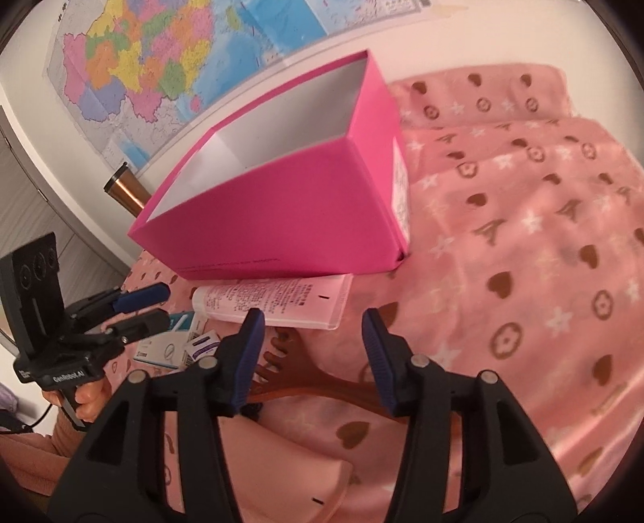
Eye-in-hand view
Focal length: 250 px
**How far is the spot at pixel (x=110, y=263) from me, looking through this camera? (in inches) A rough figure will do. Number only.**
44

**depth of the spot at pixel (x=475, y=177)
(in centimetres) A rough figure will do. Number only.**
17

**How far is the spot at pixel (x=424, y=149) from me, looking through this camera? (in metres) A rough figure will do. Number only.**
0.23

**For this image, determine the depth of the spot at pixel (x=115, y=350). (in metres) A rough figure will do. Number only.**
0.12

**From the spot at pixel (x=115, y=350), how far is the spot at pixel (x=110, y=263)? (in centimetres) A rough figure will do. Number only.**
146

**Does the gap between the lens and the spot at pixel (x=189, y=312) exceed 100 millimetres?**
yes

